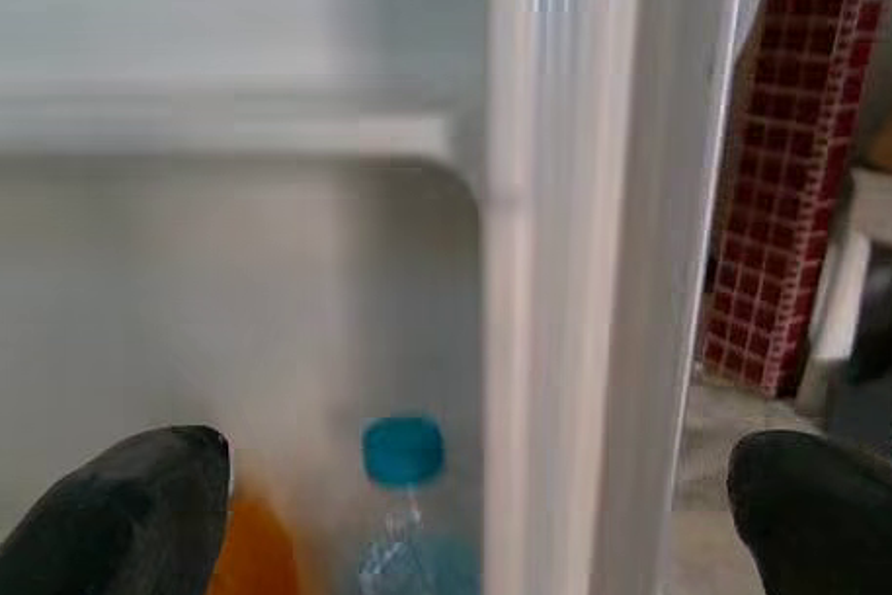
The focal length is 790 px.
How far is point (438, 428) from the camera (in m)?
0.266
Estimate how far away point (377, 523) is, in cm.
31.2
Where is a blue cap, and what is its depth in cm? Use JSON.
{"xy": [403, 447], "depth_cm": 25.8}
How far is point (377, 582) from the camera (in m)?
0.280
